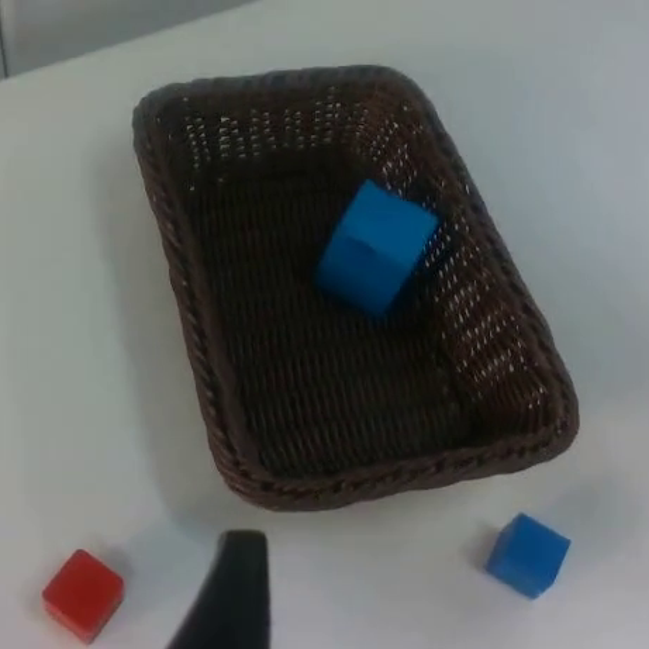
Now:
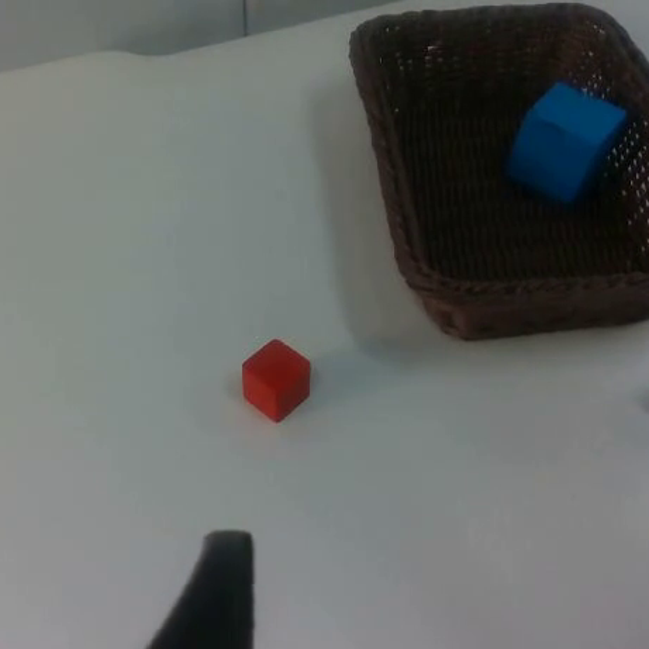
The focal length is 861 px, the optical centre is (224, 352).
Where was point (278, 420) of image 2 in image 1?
[88, 641]
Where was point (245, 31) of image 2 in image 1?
[5, 70]
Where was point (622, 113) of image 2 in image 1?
[433, 221]
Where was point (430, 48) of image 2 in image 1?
[224, 120]
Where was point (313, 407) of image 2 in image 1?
[128, 615]
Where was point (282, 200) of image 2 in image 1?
[70, 319]
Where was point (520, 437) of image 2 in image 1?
[352, 621]
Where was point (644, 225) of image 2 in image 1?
[458, 343]
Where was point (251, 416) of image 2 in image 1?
[57, 639]
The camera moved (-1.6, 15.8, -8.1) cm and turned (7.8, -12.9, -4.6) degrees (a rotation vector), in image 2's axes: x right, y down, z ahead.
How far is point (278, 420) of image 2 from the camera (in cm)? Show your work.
Same point in image 1: (88, 641)
Lens distortion: small
With the camera's turn undone = (88, 641) rotated by (-7.8, 12.9, 4.6) degrees = (252, 769)
Shift in y = 769 − 420 = 349 px
Pixels from centre = 769 − 352 = 417 px
Depth = (focal length × move down − pixels from centre × move ahead) / shift = (861 × 15.8 − 417 × (-8.1)) / 349 = (13603.8 − (-3377.7)) / 349 = 16981.5 / 349 = 48.7 cm
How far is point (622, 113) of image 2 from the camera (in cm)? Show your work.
Same point in image 1: (433, 221)
Lens distortion: small
With the camera's turn undone = (433, 221) rotated by (-7.8, 12.9, 4.6) degrees = (657, 360)
Shift in y = 360 − 113 = 247 px
Pixels from centre = 360 − 352 = 8 px
Depth = (focal length × move down − pixels from centre × move ahead) / shift = (861 × 15.8 − 8 × (-8.1)) / 247 = (13603.8 − (-64.8)) / 247 = 13668.6 / 247 = 55.3 cm
